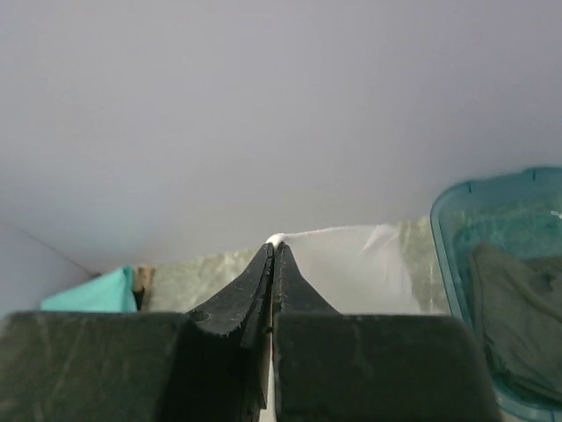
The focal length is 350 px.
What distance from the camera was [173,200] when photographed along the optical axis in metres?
0.705

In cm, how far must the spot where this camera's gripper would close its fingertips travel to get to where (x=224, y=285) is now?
66.5

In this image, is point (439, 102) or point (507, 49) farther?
point (439, 102)

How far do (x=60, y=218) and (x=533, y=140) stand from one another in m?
0.952

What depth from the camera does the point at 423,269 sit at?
62.5cm

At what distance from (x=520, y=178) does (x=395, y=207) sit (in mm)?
213

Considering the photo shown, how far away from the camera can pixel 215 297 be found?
89mm

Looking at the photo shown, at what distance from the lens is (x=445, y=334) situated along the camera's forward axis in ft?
0.106

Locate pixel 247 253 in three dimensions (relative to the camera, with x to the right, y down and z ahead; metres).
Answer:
(-0.096, 0.104, 0.812)

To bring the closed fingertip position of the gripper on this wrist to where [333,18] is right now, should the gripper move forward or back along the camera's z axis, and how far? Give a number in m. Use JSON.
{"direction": "forward", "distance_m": 0.257}

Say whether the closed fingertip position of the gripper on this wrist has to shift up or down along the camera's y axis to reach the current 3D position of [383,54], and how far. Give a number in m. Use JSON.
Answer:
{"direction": "up", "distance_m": 0.216}

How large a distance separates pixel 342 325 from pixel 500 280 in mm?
604

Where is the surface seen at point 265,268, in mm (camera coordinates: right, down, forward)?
(-7, 19, 113)

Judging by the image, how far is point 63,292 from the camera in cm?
91.6

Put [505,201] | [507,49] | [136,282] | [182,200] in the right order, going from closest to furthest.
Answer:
[507,49], [505,201], [182,200], [136,282]

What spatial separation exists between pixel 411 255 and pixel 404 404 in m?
0.665

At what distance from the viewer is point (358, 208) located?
69.0cm

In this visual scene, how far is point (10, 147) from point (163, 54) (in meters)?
0.381

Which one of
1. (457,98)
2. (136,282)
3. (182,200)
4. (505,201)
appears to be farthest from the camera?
(136,282)

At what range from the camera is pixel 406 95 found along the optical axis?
1.588ft

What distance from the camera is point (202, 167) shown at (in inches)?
24.54

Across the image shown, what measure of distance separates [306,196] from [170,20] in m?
0.370

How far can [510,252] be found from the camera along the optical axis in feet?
1.881

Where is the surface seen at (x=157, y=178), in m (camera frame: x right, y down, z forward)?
(-0.248, -0.058, 0.656)

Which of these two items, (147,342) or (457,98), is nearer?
(147,342)

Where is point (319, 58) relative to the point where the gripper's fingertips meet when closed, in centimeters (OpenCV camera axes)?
(4.6, -21.5, 29.9)

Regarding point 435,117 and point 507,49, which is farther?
point 435,117
